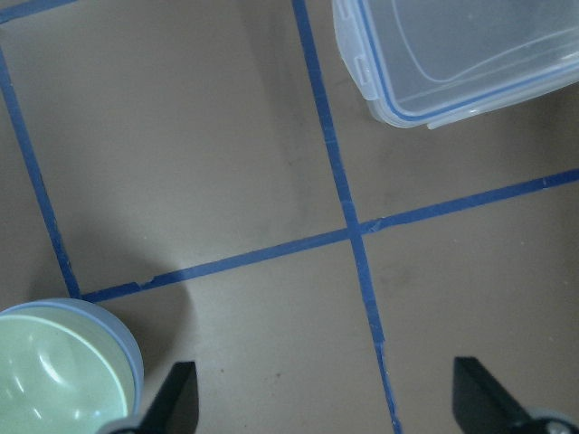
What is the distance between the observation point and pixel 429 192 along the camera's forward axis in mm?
344

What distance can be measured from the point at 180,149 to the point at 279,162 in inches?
3.18

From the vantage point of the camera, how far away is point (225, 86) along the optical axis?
334mm

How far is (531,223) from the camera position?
0.345 metres

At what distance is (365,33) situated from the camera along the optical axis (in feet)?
0.842

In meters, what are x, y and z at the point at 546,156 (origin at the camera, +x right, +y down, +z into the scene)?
(0.206, -0.049, 0.338)

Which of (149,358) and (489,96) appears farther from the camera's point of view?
(149,358)

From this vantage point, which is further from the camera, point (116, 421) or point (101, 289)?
point (101, 289)

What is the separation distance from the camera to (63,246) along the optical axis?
0.356 metres

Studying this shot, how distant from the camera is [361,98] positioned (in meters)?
0.335

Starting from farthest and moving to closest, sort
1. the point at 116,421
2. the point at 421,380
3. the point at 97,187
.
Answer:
the point at 421,380, the point at 97,187, the point at 116,421

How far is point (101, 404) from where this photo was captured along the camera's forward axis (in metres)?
0.357

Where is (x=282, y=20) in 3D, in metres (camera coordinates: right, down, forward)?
(-0.007, -0.153, 0.326)

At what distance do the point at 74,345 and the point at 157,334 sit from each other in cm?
6.7

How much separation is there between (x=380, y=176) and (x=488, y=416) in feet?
0.795

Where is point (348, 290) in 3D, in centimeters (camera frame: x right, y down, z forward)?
(4.9, 6.3, 35.9)

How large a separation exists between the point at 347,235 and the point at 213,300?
127 mm

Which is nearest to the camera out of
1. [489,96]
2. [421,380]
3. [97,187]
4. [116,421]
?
[489,96]

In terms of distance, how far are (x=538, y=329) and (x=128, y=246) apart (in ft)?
1.170

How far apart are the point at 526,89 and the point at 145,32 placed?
0.277 metres

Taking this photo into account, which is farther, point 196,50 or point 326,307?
point 326,307

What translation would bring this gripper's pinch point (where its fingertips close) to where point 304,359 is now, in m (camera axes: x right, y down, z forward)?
(0.000, 0.067, 0.209)

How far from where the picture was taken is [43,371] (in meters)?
0.356

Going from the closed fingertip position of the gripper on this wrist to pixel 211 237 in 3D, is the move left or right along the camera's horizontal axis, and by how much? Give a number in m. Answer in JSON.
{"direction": "left", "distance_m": 0.079}

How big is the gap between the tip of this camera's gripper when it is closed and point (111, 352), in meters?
0.202

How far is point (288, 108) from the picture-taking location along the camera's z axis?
336 mm

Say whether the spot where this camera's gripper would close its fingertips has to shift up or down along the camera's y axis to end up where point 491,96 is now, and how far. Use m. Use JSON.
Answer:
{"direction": "up", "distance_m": 0.132}
